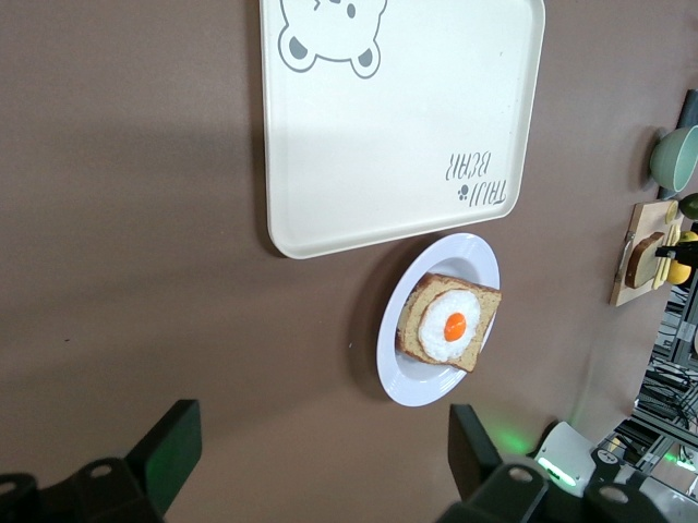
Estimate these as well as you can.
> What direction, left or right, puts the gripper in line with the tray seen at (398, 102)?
right
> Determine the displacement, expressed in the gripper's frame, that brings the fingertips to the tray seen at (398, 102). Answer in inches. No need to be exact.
right: 2 inches, up: 8 inches, forward: 10 inches
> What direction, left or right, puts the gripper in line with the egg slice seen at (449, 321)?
right
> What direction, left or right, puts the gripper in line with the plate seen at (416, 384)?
right
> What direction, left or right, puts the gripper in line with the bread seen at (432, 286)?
right
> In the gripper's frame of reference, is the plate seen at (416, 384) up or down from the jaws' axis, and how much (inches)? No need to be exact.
down: 4 inches
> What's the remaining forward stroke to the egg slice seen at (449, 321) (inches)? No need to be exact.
around 13 inches
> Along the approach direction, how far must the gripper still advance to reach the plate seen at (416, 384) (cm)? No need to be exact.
around 34 centimetres
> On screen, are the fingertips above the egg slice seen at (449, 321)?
no
